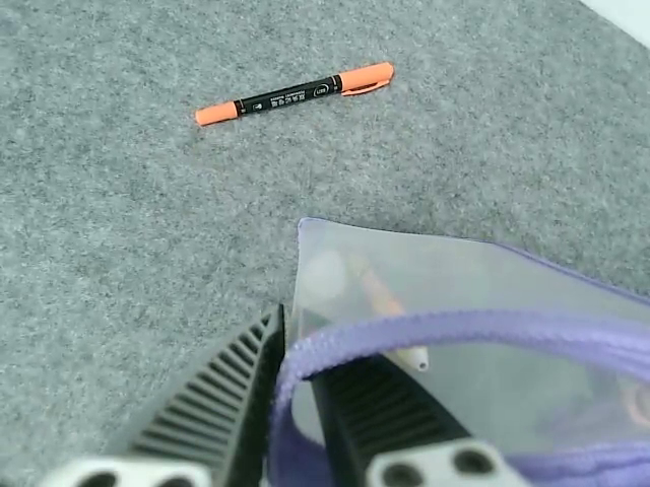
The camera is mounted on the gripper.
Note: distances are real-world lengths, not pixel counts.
dist the spot at 253,264 to the spot at 103,248:
3.4 inches.
estimated depth of the spot at 340,144:
12.4 inches.
the spot at 628,225 depth from viewpoint:
13.8 inches.
point-to-point distance the spot at 628,225–the spot at 5,438:
16.9 inches.
the spot at 353,38 distance to camera:
13.2 inches.
the spot at 47,167 to the spot at 340,144 straight line:
7.2 inches.
